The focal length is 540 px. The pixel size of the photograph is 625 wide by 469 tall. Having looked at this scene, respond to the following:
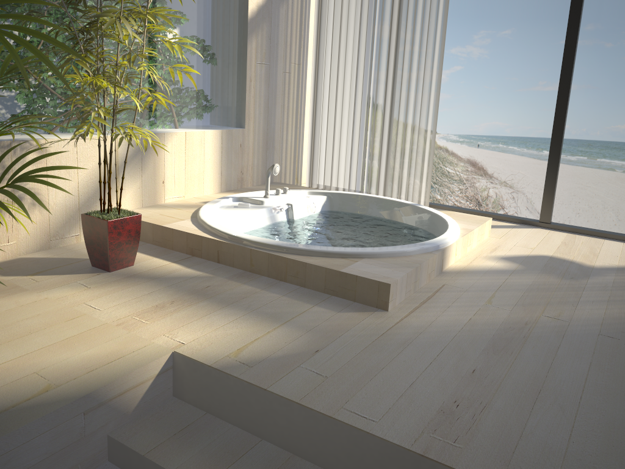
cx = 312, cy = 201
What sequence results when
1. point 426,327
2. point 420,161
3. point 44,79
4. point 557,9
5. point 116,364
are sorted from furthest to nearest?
point 557,9 > point 420,161 > point 44,79 > point 426,327 > point 116,364

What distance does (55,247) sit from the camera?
2.95 metres

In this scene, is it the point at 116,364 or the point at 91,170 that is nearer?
the point at 116,364

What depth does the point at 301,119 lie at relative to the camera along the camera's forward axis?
189 inches

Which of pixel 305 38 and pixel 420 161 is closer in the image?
pixel 420 161

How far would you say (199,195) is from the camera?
12.6 ft

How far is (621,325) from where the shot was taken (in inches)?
90.9

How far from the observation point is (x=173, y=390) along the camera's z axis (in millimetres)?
1903

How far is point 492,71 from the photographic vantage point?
43.6 feet

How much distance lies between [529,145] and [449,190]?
2224mm

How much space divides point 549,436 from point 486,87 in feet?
42.4

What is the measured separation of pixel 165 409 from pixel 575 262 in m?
2.47

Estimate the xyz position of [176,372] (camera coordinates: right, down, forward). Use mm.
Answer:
(-475, 592, 1882)

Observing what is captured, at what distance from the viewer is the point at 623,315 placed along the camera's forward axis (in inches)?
95.1

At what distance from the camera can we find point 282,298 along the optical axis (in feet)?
7.87

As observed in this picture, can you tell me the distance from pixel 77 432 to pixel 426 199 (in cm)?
330

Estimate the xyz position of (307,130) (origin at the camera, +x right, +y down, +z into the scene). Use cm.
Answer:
(-4, -65, 490)

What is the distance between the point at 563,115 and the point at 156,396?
3297 mm

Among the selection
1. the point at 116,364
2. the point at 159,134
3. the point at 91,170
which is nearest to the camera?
the point at 116,364

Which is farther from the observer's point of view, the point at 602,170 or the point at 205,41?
the point at 602,170

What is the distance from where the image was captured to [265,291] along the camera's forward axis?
247 cm

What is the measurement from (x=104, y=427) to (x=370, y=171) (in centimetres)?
325

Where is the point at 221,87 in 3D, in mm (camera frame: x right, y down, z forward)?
(-663, -832, 3929)
